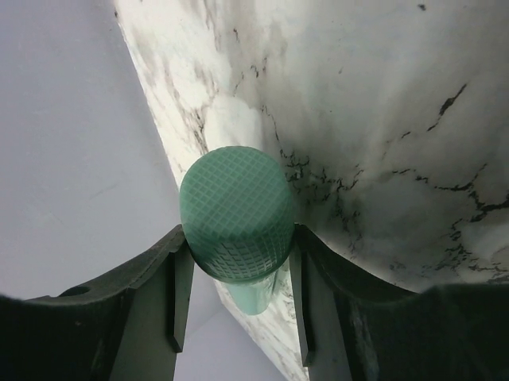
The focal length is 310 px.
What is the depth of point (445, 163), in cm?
7.5
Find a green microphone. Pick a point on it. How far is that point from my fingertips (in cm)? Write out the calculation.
Where the fingertips would meet: at (243, 233), depth ≈ 14.9 cm
Green microphone: at (237, 208), depth ≈ 10.7 cm
Ahead = object depth - fingertip depth = 10.7 - 14.9 = -4.2 cm
Right of the fingertips ≈ -0.1 cm
Down from the fingertips ≈ -1.4 cm
Distance = √(ahead² + right² + down²) = √((-4.2)² + (-0.1)² + (-1.4)²) = 4.4 cm
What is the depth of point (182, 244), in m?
0.116
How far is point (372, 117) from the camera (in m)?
0.084
